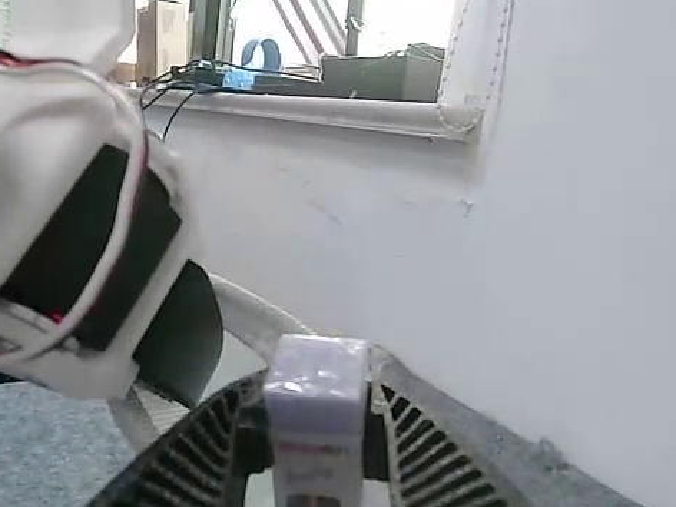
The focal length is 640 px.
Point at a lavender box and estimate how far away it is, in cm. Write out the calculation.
Location: (315, 476)
Opposite edges: (270, 446), (363, 452)
Apparent size = √((363 - 270)² + (452 - 446)²) = 93 px
Physical size ≈ 1.8 cm
Depth = focal length × physical size / apparent size = 640 × 1.8 / 93 = 12.4 cm
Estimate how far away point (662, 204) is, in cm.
46.6
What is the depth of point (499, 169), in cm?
58.8
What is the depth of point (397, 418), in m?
0.11
